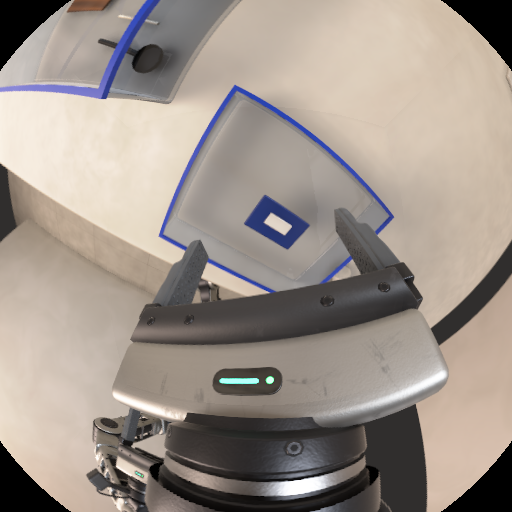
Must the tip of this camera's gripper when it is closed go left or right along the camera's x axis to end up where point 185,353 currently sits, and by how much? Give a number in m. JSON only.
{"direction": "left", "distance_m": 0.032}

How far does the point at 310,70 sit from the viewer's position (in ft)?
0.514

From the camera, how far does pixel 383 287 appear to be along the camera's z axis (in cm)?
5.3

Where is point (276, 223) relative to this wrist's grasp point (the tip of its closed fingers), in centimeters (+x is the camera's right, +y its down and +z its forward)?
(1.6, -2.2, 7.6)

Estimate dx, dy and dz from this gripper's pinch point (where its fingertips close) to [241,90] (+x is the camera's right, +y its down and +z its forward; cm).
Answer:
(-2.4, -14.9, -1.1)

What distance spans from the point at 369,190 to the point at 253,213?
15.0 centimetres

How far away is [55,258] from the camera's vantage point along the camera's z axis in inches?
45.18

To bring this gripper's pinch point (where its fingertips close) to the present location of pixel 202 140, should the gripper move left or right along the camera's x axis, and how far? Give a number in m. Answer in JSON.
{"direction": "left", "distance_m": 0.067}

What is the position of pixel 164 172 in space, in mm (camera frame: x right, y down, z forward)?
(-141, -129, 251)

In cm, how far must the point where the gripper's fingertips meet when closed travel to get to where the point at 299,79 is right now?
21.7

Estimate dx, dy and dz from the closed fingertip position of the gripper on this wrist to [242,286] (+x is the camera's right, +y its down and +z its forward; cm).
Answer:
(-3.7, 8.1, 24.0)

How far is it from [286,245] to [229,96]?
193 mm

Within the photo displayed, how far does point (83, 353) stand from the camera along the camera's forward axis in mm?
884

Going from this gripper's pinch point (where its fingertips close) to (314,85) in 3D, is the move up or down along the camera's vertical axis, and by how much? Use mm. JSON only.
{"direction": "up", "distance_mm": 206}

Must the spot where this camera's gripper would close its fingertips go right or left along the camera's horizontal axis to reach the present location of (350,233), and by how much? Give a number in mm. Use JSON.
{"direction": "right", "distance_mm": 50}

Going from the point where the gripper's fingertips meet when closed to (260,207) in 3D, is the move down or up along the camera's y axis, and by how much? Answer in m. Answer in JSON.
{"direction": "up", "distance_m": 0.039}

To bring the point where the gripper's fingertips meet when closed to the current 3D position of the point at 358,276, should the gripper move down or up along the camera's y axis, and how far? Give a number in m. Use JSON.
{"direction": "down", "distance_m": 0.025}

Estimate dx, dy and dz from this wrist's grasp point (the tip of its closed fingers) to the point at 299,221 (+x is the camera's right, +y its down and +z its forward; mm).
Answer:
(44, -25, 75)

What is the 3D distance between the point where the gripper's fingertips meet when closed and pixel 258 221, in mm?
82

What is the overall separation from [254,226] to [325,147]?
0.127 meters
